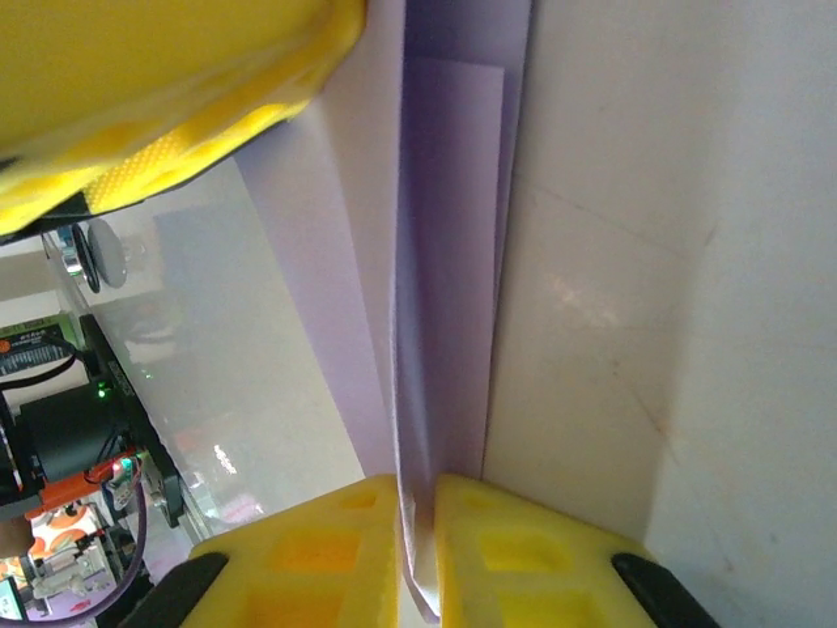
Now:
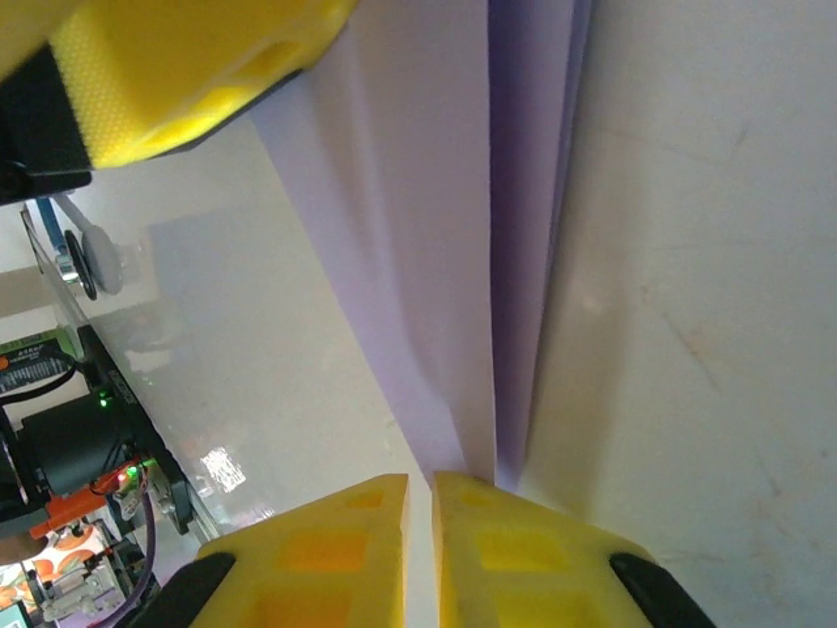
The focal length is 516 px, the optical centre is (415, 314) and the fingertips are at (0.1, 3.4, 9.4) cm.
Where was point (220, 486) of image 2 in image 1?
[212, 482]
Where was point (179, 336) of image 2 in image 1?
[180, 330]
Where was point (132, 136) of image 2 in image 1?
[129, 184]
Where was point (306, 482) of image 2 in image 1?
[296, 483]
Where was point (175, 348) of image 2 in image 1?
[176, 342]
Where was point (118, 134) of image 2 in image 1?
[116, 184]
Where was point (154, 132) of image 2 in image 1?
[149, 179]
